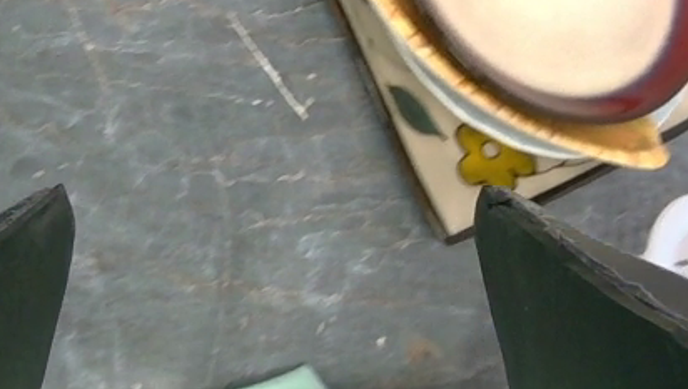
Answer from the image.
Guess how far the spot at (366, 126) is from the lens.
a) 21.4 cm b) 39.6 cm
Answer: b
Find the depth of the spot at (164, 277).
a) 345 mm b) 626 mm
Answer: a
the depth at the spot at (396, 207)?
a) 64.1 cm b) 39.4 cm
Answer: b
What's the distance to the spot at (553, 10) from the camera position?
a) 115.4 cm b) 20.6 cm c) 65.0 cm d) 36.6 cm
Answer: d
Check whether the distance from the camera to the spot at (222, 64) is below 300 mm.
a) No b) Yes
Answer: a
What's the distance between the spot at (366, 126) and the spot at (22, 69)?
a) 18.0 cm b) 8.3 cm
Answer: a
